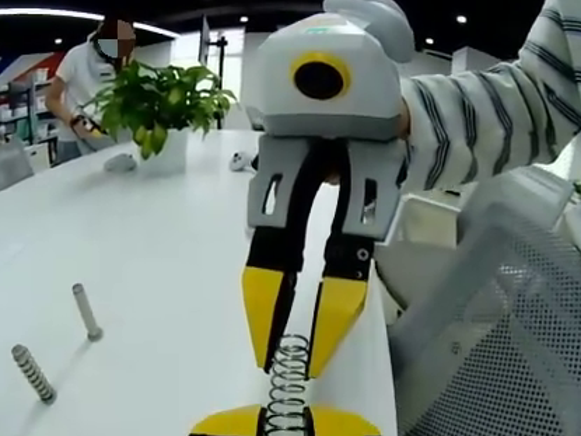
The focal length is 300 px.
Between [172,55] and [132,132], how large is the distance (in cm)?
603.9

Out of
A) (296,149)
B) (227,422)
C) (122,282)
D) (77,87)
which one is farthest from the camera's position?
(77,87)

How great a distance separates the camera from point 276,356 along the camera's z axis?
0.128 metres

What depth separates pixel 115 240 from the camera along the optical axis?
405mm

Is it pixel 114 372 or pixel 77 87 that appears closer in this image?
pixel 114 372

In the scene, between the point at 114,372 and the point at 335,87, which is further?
the point at 114,372

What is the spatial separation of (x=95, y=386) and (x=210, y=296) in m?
0.156

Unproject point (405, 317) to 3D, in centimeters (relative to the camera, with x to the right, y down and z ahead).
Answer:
(11.6, 9.6, 26.8)

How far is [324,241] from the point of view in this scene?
0.453 metres

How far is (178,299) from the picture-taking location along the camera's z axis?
292 millimetres

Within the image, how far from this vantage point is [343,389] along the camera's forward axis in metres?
0.205

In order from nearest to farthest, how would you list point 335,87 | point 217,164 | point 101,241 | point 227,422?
point 227,422 → point 335,87 → point 101,241 → point 217,164

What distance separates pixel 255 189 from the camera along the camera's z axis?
0.162 meters

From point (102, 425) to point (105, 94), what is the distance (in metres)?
0.757

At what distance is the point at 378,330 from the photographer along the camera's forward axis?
27.6cm

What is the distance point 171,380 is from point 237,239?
26.2 cm

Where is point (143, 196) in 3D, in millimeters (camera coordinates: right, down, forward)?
(-322, -57, 599)

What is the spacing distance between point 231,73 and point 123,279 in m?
6.102

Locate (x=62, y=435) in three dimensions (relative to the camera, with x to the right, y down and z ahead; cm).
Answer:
(-17.0, 14.6, 12.2)

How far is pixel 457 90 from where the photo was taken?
0.707 feet

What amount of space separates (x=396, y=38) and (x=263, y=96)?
7.7cm

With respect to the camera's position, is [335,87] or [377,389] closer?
[335,87]

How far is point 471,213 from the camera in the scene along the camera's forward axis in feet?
3.466
